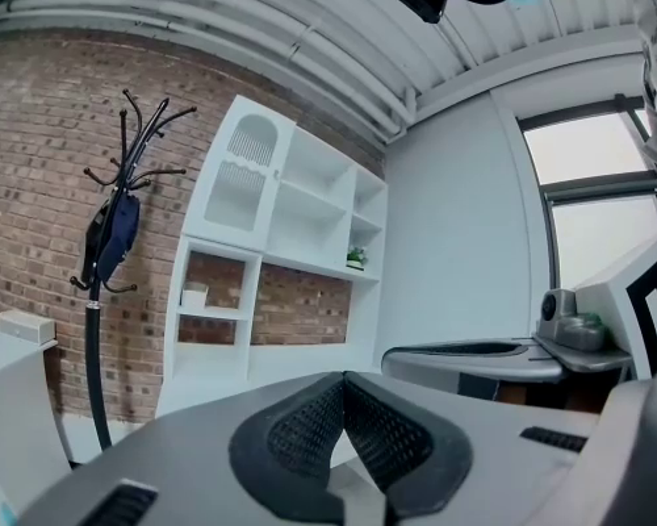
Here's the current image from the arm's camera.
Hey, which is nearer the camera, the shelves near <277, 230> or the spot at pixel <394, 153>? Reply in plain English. The shelves near <277, 230> is nearer the lens.
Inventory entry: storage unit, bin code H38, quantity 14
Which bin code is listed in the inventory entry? H38
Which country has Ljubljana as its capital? Slovenia
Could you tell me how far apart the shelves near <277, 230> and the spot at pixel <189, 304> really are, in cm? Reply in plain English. 58 centimetres or so.
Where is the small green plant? It is on a shelf of the white cabinet.
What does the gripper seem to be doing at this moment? It doesn't appear to be holding anything, and no clear task can be made out from this view alone.
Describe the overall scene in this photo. This is an indoor room with a brick wall, a white shelving unit and a black coat stand with dark items hanging from it. Pale walls and a window are on the right, and white pipes run along the ceiling. Black gripper fingers are visible at the bottom.
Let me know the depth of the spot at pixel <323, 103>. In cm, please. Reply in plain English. That's 138 centimetres.
